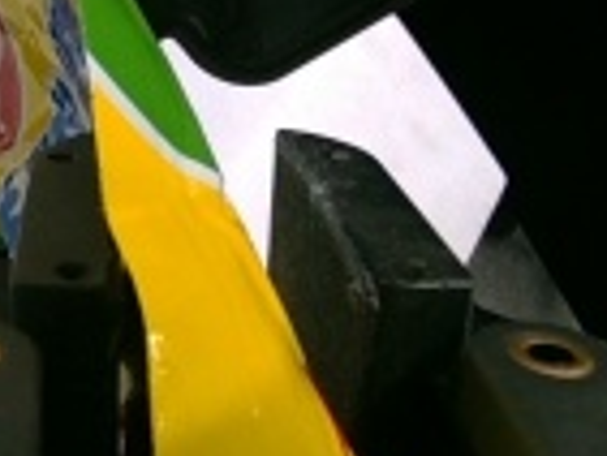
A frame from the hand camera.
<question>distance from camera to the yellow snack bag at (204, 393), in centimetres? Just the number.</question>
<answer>7.8</answer>
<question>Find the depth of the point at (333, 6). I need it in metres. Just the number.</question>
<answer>0.221</answer>
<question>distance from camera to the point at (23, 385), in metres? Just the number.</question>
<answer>0.069</answer>
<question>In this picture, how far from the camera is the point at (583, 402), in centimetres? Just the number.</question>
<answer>7.5</answer>
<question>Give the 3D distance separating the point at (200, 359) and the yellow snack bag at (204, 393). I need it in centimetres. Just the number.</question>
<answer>0.3</answer>
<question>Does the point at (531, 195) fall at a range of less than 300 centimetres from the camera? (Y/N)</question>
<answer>Y</answer>
